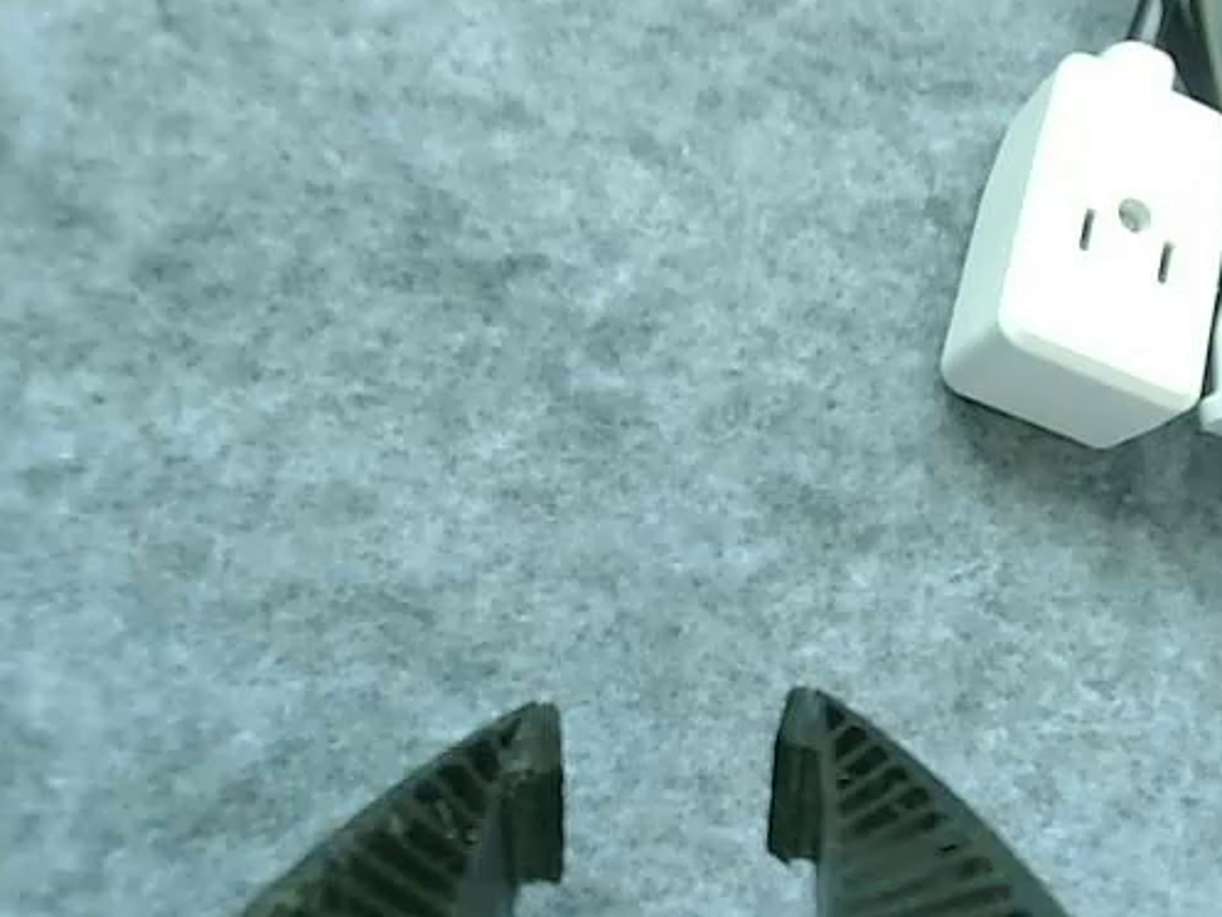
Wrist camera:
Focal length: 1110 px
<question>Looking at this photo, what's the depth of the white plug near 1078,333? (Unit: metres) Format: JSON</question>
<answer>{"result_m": 0.142}</answer>
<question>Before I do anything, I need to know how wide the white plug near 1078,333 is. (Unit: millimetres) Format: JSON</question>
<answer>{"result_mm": 33}</answer>
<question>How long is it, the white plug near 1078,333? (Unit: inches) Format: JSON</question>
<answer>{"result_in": 2.2}</answer>
